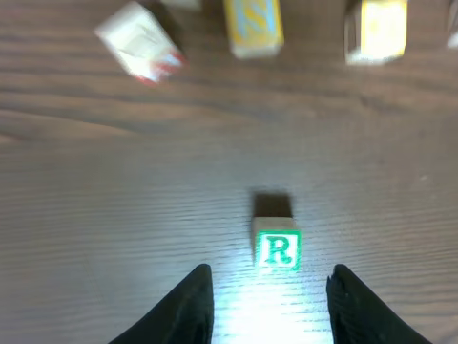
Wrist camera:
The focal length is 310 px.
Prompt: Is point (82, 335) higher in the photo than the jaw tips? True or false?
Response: False.

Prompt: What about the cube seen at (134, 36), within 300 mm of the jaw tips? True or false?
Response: True.

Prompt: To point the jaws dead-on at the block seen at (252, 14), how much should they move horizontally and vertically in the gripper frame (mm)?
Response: Left by 9 mm, then up by 75 mm.

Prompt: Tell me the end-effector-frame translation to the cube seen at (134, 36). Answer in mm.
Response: Left by 76 mm, then up by 64 mm, then forward by 121 mm.

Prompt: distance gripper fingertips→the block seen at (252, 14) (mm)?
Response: About 154 mm.

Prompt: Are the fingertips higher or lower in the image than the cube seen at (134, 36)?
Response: Lower.

